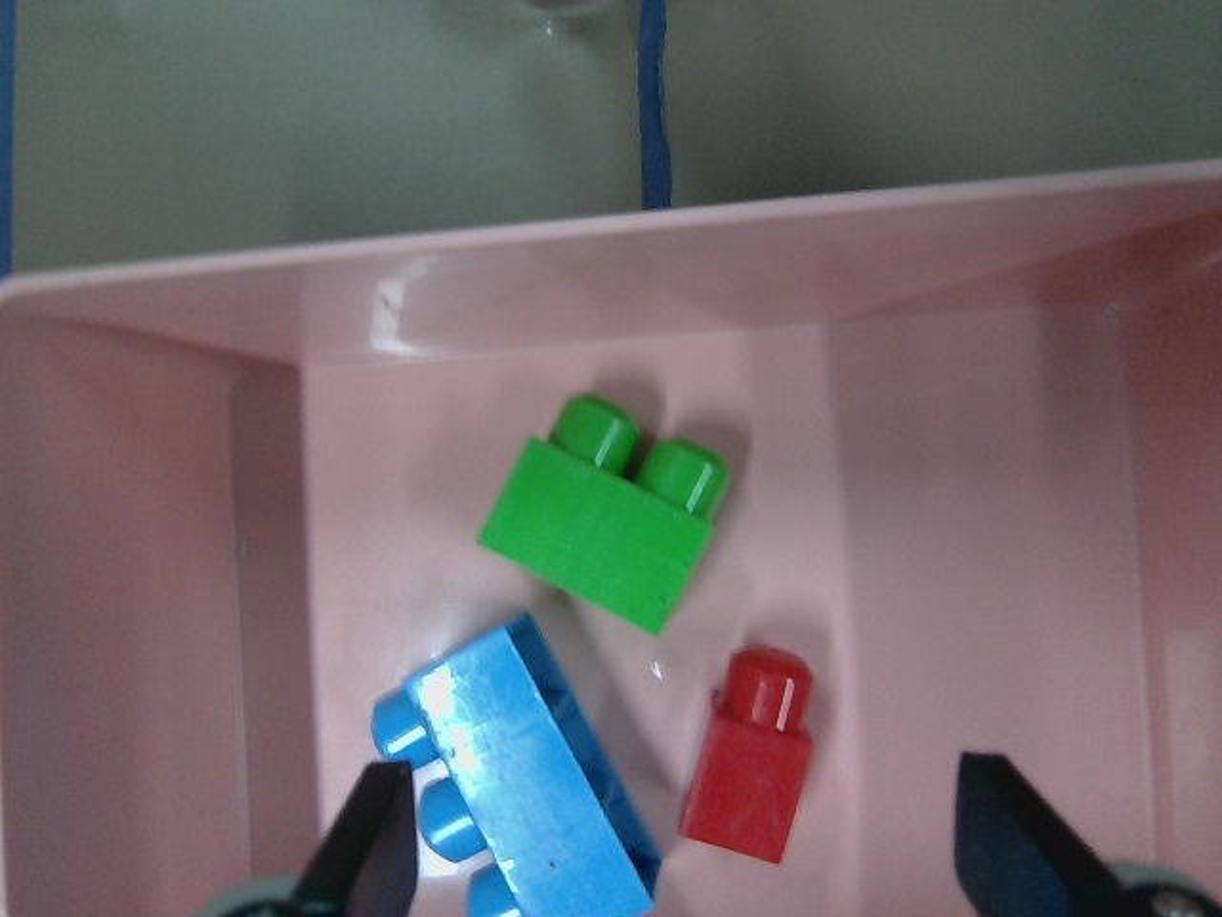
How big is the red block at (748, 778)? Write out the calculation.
Real size ≈ 5.9 cm
Edge pixels: (730, 848), (783, 653)
Size in the image = √((783 − 730)² + (848 − 653)²) = 202 px
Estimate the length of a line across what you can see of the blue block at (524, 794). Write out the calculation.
Real size ≈ 6.0 cm
Edge pixels: (431, 845), (602, 753)
Size in the image = √((602 − 431)² + (845 − 753)²) = 194 px
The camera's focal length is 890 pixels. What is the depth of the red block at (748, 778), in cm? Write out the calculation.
Distance = focal length × real size / size in the image = 890 × 5.9 / 202 = 26.0 cm
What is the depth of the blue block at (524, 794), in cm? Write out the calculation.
Distance = focal length × real size / size in the image = 890 × 6.0 / 194 = 27.5 cm
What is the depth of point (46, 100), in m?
0.332
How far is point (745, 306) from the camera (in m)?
0.271
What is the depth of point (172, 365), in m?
0.285
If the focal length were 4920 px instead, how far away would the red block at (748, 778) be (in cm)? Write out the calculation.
Distance = focal length × real size / size in the image = 4920 × 5.9 / 202 = 143.7 cm
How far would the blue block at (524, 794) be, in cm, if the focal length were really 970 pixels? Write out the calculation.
Distance = focal length × real size / size in the image = 970 × 6.0 / 194 = 30.0 cm
